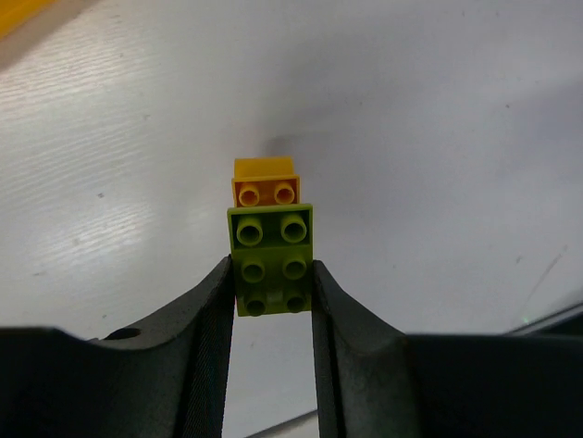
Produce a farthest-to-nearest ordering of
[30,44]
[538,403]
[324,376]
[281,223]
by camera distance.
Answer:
[30,44], [281,223], [324,376], [538,403]

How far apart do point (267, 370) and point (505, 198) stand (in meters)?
0.27

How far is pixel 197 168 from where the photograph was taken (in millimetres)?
257

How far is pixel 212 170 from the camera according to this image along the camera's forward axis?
0.853 ft

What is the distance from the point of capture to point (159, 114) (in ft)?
0.78

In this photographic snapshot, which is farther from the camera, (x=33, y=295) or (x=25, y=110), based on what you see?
(x=33, y=295)

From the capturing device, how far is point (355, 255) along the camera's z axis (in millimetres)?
312

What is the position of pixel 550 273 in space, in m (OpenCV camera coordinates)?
(0.266, 0.056, 0.370)

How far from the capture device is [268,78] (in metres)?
0.24

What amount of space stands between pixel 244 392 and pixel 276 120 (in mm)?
255

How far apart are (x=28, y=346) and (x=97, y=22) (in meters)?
0.24

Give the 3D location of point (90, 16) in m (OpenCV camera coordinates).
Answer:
(-0.119, -0.120, 0.211)

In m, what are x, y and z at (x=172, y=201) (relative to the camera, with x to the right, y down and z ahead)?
(-0.086, -0.013, 0.262)

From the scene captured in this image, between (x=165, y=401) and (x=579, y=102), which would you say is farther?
(x=579, y=102)

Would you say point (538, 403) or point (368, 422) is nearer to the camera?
point (538, 403)

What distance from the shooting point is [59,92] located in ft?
0.73

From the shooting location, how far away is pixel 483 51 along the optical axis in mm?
267

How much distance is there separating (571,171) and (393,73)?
0.660 ft

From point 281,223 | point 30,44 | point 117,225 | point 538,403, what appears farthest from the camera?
point 117,225

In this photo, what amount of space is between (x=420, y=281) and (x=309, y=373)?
5.51 inches

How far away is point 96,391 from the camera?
4.8 cm

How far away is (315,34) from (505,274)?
0.951 feet

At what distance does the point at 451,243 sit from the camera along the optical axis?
32.8cm
